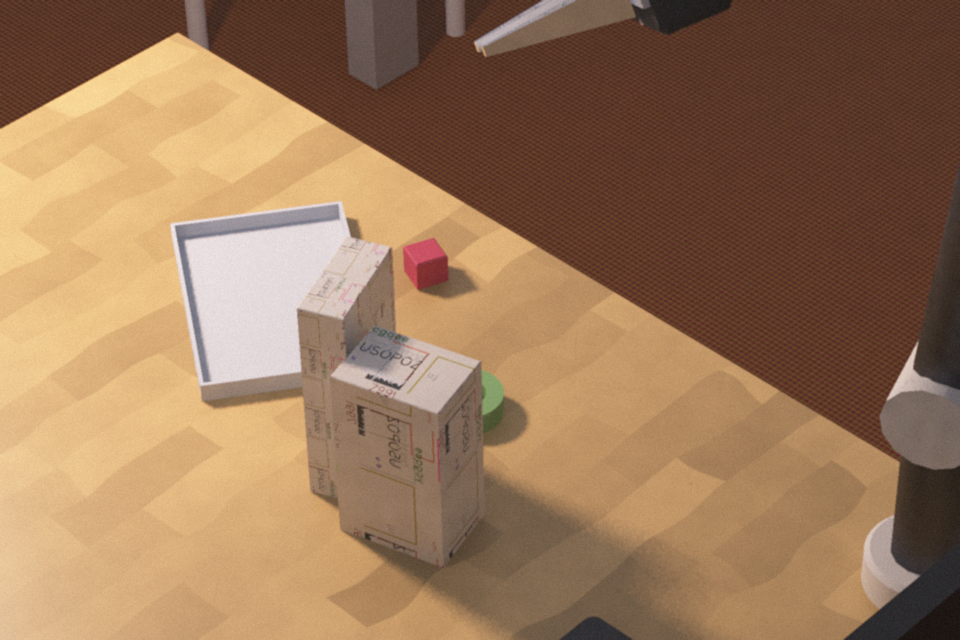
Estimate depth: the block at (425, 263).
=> about 2.38 m
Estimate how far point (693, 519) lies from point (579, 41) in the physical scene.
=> about 2.15 m
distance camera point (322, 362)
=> about 2.12 m
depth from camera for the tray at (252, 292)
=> about 2.39 m
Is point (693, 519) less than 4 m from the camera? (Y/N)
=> Y
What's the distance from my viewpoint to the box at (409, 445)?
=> about 2.08 m
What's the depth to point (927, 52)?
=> about 4.21 m
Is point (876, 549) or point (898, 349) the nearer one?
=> point (876, 549)
